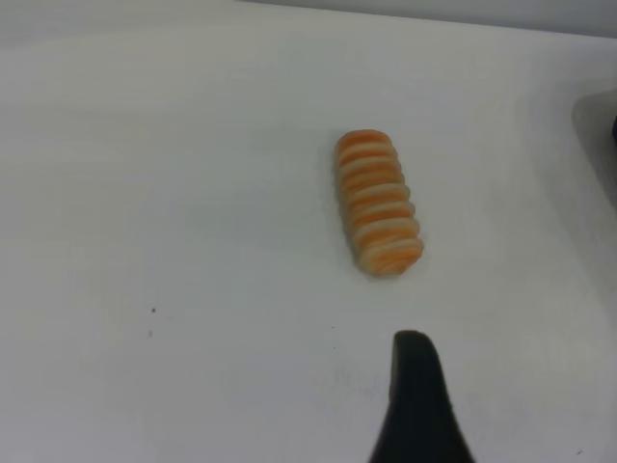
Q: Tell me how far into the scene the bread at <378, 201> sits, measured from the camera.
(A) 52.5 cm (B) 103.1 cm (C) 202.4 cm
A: (A)
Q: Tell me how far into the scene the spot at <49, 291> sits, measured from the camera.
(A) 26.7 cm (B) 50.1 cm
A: (B)
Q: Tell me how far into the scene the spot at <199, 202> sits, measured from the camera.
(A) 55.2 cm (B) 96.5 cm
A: (A)
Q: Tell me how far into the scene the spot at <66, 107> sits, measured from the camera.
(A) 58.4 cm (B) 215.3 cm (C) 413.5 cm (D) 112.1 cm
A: (A)
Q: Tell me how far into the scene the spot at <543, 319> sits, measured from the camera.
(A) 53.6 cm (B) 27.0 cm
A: (A)
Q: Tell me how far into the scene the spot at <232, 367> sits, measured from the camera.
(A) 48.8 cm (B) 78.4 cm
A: (A)
